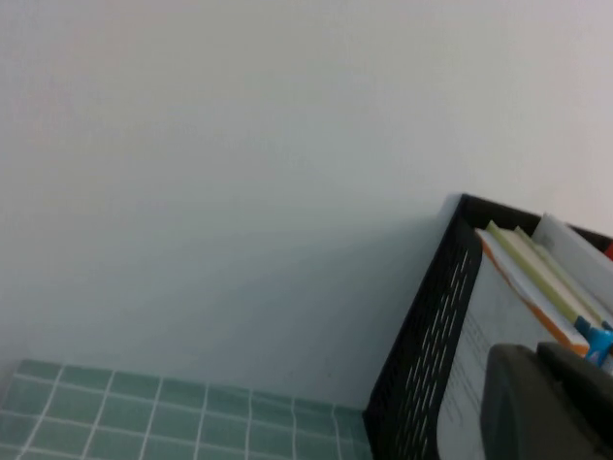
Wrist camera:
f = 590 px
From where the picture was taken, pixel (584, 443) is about 78 millimeters away.
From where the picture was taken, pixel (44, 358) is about 605 millimeters away.
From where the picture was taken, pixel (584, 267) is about 474 millimeters away.
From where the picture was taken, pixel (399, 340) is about 629 millimeters away.
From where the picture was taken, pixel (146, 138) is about 520 millimeters away.
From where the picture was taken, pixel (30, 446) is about 510 millimeters away.
